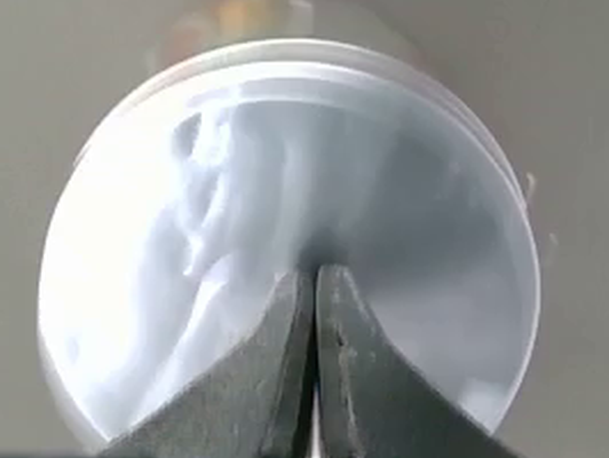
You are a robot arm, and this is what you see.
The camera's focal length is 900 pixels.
**Where along the depth axis is the spot at pixel column 404, row 234, counting from the camera, in millimeters? Just the number.**
148

**Need depth of the spot at pixel column 301, row 301 from the camera. Give it in millimeters. Just the number.**
131

**What depth would a depth sensor at the camera report for the spot at pixel column 220, row 72, in millimeters? Just the number.**
139

**Depth check: which is nearer the camera, the spot at pixel column 408, row 420 or the spot at pixel column 463, row 172?**
spot at pixel column 408, row 420

**Is distance camera to the spot at pixel column 117, row 200 smaller than 330 millimetres? True or false?**
True.

**How far is the spot at pixel column 479, row 456 from where the picture was taken, in millimeters? Just the number.**
81

**Measure how far the spot at pixel column 479, row 456 and the spot at pixel column 301, row 301 are from each other. Give it in millimeters. Just the number.**
53

**Distance of the spot at pixel column 117, row 200 relative to the spot at pixel column 220, row 72, in millimeters? Just the number.**
26

